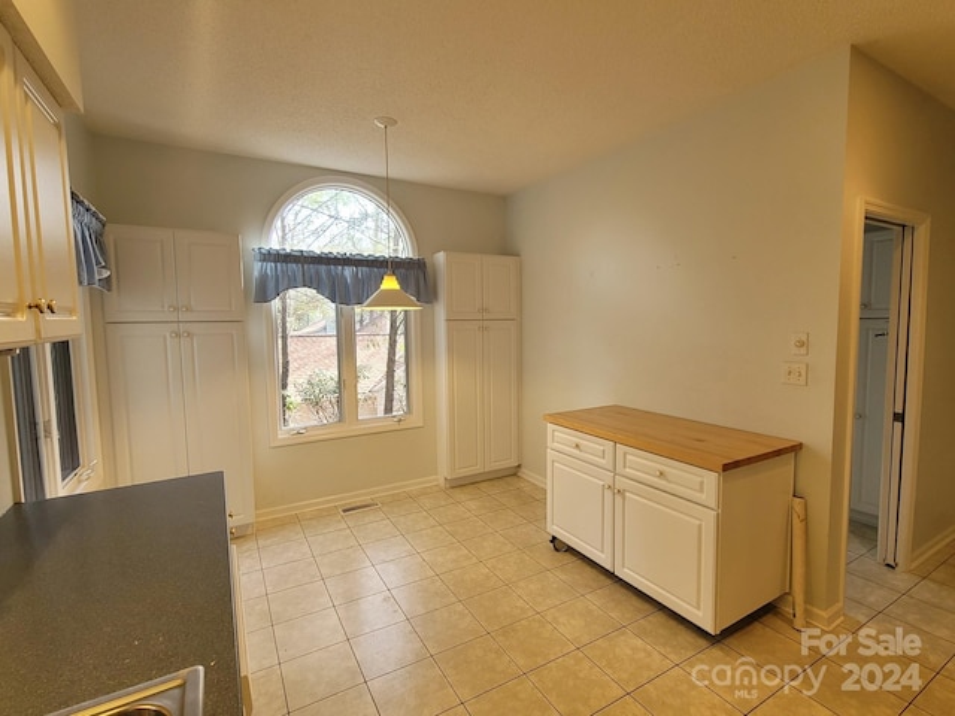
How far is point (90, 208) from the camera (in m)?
2.350
